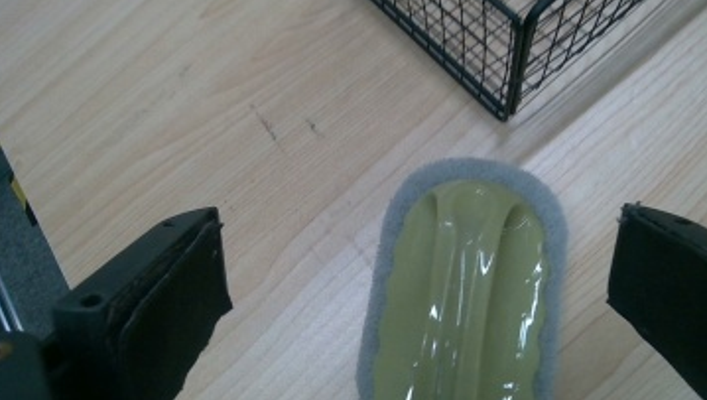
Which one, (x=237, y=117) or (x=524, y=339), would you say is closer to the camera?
(x=524, y=339)

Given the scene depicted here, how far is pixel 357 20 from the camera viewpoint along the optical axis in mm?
247

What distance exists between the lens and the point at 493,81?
210 mm

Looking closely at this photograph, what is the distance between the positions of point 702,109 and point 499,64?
9.3 cm

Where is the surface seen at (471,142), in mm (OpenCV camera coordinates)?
(59, -29, 211)

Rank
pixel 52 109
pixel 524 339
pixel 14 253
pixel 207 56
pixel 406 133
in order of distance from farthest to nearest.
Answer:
pixel 14 253 → pixel 52 109 → pixel 207 56 → pixel 406 133 → pixel 524 339

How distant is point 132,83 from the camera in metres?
0.279

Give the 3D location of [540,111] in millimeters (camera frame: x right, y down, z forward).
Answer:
(92, -44, 206)

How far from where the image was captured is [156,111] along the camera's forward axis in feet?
0.880

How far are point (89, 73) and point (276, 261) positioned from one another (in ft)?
0.638

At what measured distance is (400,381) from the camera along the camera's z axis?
152 millimetres

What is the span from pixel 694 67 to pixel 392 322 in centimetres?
18.3

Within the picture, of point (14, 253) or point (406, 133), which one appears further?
point (14, 253)

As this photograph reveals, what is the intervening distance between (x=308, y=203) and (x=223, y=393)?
0.335 ft

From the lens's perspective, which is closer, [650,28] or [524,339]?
[524,339]

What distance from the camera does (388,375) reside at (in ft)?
0.512

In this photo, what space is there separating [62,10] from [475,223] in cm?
33.8

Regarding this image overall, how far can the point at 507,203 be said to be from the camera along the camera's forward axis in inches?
6.24

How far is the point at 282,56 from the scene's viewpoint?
254 millimetres

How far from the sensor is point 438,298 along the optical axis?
0.151m

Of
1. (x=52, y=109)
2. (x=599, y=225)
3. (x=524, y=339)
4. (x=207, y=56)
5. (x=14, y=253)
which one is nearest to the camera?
(x=524, y=339)

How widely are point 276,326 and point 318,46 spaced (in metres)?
0.157

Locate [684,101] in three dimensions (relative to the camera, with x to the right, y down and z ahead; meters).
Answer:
(0.153, -0.045, 0.189)
